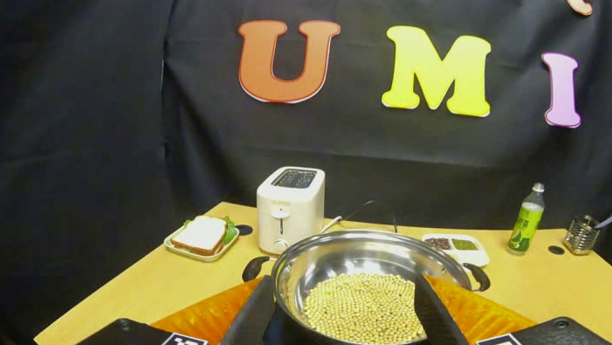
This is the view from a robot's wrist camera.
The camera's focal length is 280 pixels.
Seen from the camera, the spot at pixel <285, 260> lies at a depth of 0.39 m.
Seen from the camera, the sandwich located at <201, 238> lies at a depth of 0.54 m.
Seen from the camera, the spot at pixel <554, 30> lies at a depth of 0.54 m.
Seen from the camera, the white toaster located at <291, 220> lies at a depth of 0.53 m.
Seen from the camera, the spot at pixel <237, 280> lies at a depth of 0.47 m.
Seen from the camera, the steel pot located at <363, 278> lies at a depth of 0.43 m.
